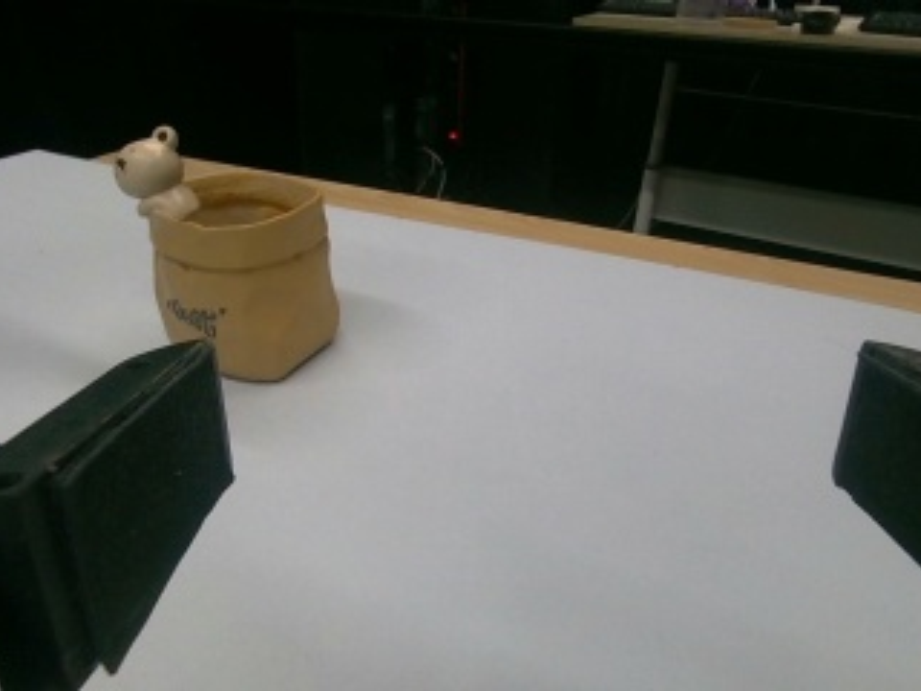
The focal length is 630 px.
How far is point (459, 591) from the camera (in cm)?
19.7
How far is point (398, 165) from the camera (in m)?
1.916
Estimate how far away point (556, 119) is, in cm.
164.8
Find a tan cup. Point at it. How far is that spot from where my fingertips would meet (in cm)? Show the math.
Where the fingertips would meet: at (529, 381), depth: about 11.2 cm
Tan cup: at (243, 272), depth: about 25.6 cm
Ahead = object depth - fingertip depth = 25.6 - 11.2 = 14.4 cm
Right of the fingertips: about -10.6 cm
Down from the fingertips: about -3.6 cm
Total distance = sqrt(ahead^2 + right^2 + down^2) = sqrt(14.4^2 + (-10.6)^2 + (-3.6)^2) = 18.2 cm
